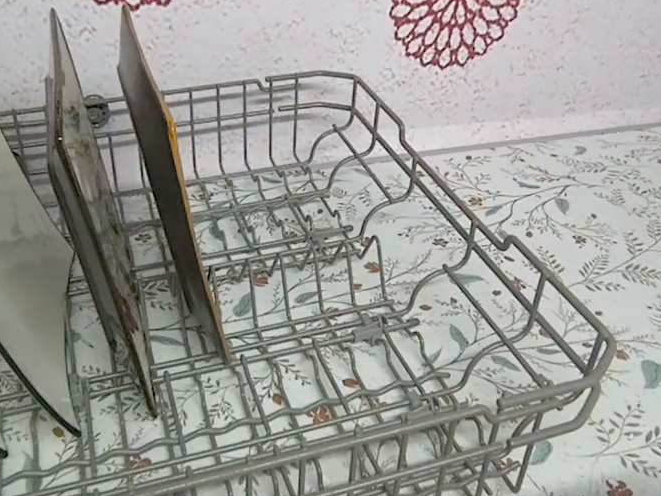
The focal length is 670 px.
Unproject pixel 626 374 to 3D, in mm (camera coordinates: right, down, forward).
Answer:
(223, 90, 543)

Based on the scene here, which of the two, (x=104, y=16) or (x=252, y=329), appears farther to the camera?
(x=104, y=16)

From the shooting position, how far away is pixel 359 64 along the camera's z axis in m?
0.776

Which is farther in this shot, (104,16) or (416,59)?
(416,59)

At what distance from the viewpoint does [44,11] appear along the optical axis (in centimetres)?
62.0

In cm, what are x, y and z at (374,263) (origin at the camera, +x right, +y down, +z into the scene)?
(3.5, 1.3, 63.1)

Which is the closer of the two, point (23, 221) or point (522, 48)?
point (23, 221)

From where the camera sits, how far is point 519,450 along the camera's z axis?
0.477m

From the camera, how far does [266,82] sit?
744 millimetres

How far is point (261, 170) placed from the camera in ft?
2.381

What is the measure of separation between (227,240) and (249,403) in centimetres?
19.5

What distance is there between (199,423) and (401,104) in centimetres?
48.3

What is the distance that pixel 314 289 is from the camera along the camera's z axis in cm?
59.5

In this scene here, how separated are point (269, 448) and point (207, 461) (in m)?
0.042

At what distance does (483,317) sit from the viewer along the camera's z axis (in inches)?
22.92

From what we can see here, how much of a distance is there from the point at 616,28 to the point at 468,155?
0.837 feet

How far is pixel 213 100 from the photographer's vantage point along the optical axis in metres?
0.719

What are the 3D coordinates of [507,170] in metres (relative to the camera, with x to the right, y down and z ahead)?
(0.197, -0.085, 0.792)

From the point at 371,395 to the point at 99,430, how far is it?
0.638ft

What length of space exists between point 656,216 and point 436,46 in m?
0.295

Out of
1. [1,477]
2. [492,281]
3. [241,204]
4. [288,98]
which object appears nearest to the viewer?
[1,477]

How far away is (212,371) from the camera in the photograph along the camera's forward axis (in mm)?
506

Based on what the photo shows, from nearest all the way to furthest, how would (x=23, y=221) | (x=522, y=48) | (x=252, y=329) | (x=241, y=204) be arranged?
(x=23, y=221)
(x=252, y=329)
(x=241, y=204)
(x=522, y=48)
